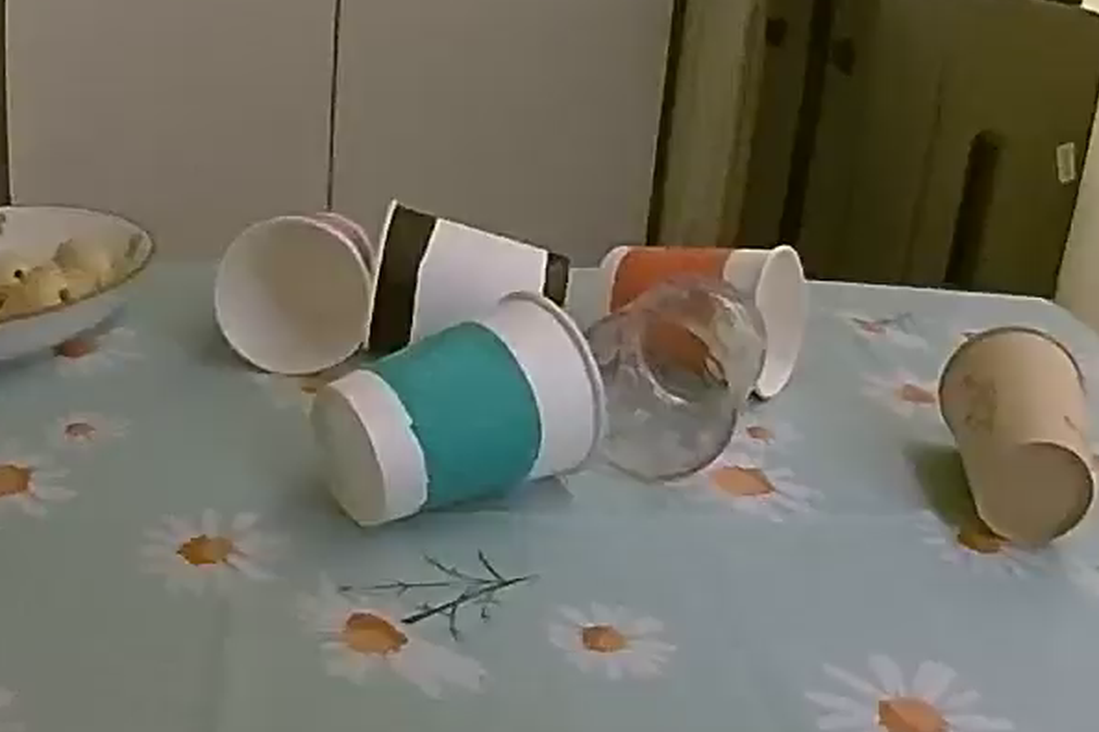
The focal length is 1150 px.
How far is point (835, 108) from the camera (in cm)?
128.7
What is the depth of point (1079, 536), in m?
0.466
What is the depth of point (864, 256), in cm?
131.0
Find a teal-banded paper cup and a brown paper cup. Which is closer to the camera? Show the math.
Teal-banded paper cup: pixel (481, 407), depth: about 40.5 cm
Brown paper cup: pixel (1016, 383), depth: about 46.0 cm
Comparison: 40.5 < 46.0
Closer: teal-banded paper cup
